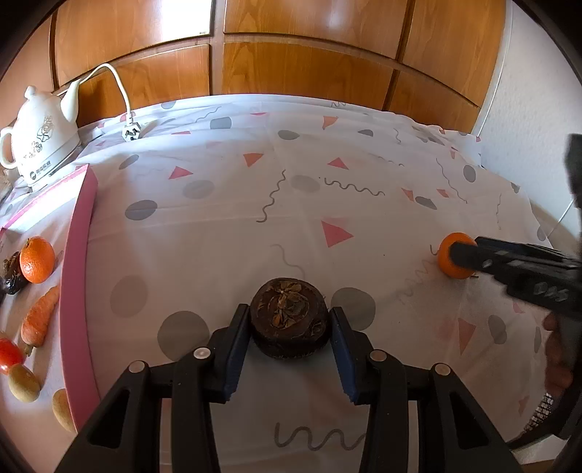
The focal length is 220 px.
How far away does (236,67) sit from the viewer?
1.000 ft

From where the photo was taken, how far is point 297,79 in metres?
0.346

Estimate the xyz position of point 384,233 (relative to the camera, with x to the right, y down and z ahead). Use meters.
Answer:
(0.084, -0.017, 0.182)

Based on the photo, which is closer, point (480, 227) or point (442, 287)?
point (442, 287)

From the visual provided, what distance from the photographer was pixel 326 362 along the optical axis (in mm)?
108

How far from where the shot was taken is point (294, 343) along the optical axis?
0.096 metres

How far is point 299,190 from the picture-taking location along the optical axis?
205 mm

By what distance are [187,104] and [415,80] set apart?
1.685 feet

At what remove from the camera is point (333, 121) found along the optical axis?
296mm

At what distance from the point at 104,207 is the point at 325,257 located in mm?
211

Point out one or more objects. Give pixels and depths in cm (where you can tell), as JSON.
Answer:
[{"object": "patterned tablecloth", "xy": [226, 233], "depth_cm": 15.9}, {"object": "white kettle", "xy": [39, 142]}, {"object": "tomato", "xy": [9, 355]}, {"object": "carrot", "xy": [39, 316]}, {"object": "dark brown round fruit", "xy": [287, 327], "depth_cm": 9.8}, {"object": "pink-edged mat", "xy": [74, 276]}]

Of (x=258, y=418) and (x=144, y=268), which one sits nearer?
(x=258, y=418)

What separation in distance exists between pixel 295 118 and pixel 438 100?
454 millimetres

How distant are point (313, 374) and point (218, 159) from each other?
22.8 cm

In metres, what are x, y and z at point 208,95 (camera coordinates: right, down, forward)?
(-0.156, -0.308, 0.337)

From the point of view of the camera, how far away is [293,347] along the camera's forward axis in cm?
9.7

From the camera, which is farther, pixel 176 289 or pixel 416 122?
pixel 416 122

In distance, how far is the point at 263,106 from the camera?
338mm
